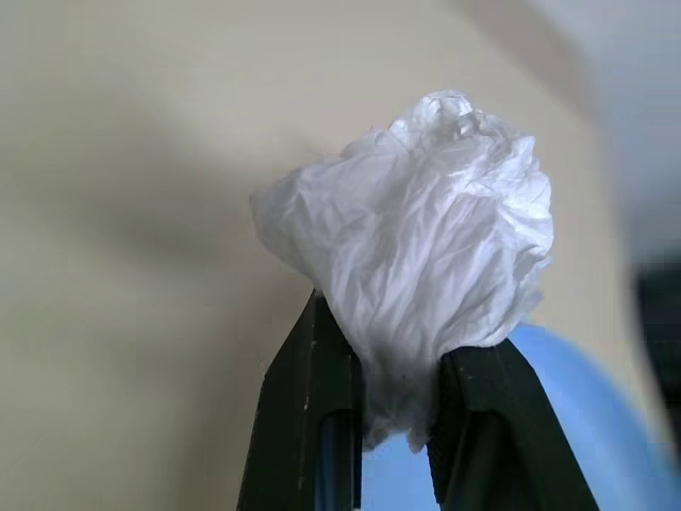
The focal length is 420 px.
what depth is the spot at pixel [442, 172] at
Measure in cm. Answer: 7.3 centimetres
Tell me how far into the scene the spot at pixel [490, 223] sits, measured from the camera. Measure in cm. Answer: 7.1 centimetres
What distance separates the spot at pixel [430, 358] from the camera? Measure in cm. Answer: 6.5 centimetres
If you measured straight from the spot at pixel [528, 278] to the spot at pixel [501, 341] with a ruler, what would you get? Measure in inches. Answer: 0.5 inches
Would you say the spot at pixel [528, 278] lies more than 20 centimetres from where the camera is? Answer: no
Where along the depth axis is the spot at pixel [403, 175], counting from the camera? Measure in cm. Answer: 7.8 centimetres
